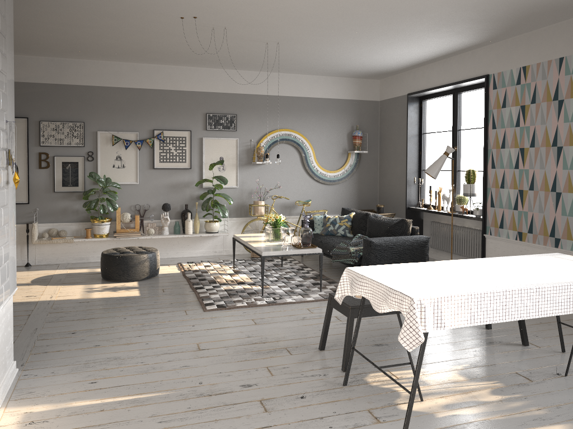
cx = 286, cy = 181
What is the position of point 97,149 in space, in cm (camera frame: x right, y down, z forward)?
(-282, -46, 738)

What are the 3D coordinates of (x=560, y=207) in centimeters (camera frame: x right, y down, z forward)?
(291, 28, 525)

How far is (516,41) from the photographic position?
582 cm

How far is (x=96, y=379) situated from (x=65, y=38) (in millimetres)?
4340

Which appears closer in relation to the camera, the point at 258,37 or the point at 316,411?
the point at 316,411

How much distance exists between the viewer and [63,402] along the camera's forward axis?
305 cm

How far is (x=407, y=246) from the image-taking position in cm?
599

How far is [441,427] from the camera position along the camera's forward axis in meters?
2.78

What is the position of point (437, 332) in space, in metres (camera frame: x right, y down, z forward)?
(1.33, 1.34, 4.36)

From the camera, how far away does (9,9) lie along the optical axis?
3.28 m

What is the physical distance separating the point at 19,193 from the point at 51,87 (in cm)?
158

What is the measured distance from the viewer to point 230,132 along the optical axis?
8.02 metres

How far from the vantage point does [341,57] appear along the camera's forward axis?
7.01 m

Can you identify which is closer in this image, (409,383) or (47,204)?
(409,383)

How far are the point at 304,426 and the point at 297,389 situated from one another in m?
0.47

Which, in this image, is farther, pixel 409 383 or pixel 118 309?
pixel 118 309

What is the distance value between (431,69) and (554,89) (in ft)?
7.59

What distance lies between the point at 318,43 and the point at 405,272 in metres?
3.87

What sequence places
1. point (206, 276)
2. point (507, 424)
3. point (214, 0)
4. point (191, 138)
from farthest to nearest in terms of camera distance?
point (191, 138)
point (206, 276)
point (214, 0)
point (507, 424)

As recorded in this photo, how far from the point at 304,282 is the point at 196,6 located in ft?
11.2

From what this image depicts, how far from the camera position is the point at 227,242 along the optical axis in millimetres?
8061

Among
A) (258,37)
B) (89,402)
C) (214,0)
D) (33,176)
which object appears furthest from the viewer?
(33,176)

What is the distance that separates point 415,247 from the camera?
6.03 meters
